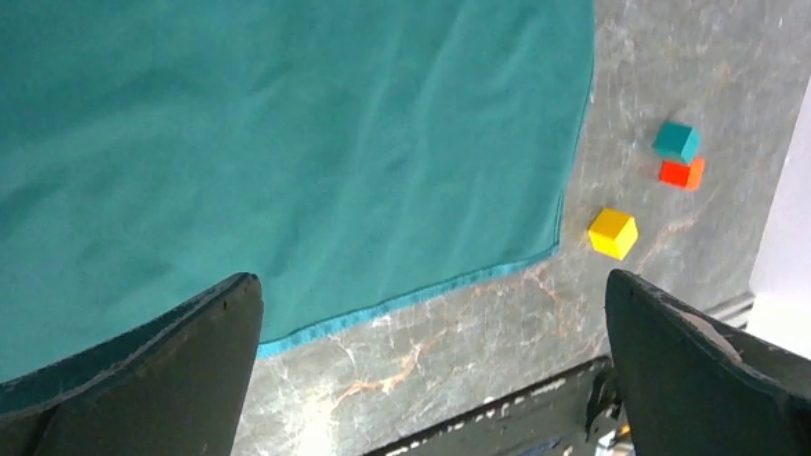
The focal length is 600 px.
Counting only the direction the gripper points, the cloth near (202,75) is ahead of the jaw tips by 10 centimetres.
Relative to the end effector, the cloth near (202,75) falls on the left.
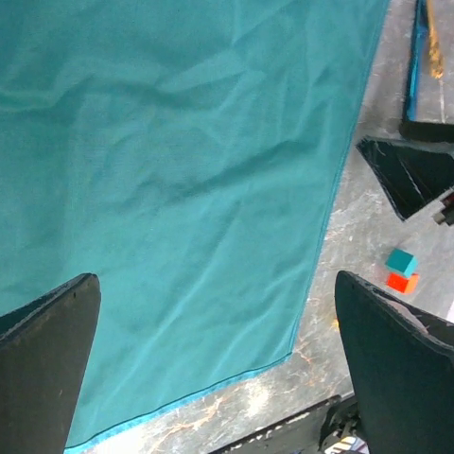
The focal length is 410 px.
Counting only the direction the gripper points, the cloth near (59,139) is ahead of the jaw tips by 8 centimetres.
Relative to the end effector, the cloth near (59,139) falls on the left.
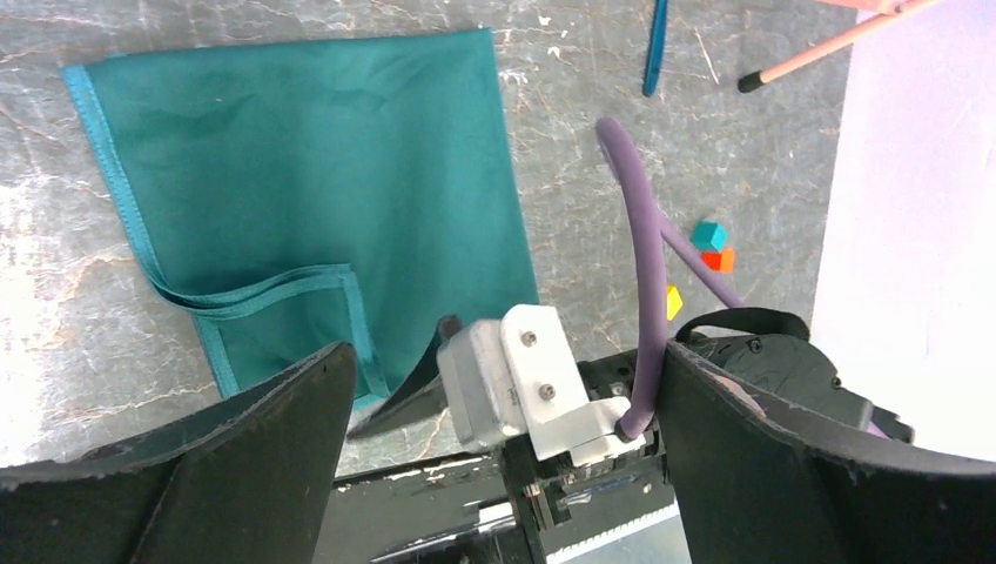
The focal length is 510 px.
Counting only the direction the gripper points, the cloth near (305,163) is ahead of the jaw tips by 17 centimetres.
Relative to the end effector, the cloth near (305,163) falls on the left.
